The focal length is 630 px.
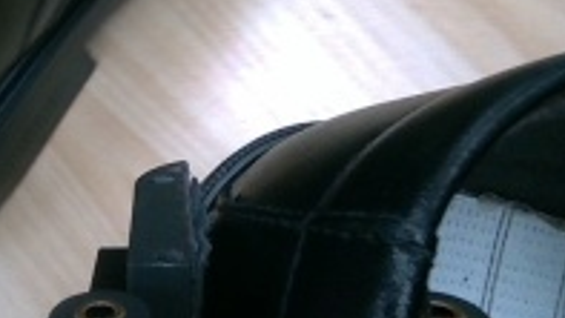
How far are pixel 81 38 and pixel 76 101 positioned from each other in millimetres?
25

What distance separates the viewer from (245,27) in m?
0.20

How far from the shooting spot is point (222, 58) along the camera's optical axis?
0.649 feet

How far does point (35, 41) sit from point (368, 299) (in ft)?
0.40

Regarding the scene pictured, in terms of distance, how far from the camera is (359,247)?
0.07 metres

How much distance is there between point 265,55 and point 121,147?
53mm

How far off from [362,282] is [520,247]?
0.392 feet

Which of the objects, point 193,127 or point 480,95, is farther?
point 193,127

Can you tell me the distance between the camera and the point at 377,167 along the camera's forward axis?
0.08m

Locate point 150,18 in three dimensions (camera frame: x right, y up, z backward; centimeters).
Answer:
(-4.3, 4.6, -20.2)

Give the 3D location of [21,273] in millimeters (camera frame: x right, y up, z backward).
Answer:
(-80, -35, -181)

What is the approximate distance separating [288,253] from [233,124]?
115mm

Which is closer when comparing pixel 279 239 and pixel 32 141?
pixel 279 239

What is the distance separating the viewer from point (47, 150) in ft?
0.62

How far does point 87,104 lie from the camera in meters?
0.19

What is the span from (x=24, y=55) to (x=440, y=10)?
125mm

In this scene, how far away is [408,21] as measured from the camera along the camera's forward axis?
0.20 metres

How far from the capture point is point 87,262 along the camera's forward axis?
0.18m

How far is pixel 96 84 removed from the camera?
19.6 centimetres

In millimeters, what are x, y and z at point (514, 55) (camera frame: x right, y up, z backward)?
(67, 30, -198)
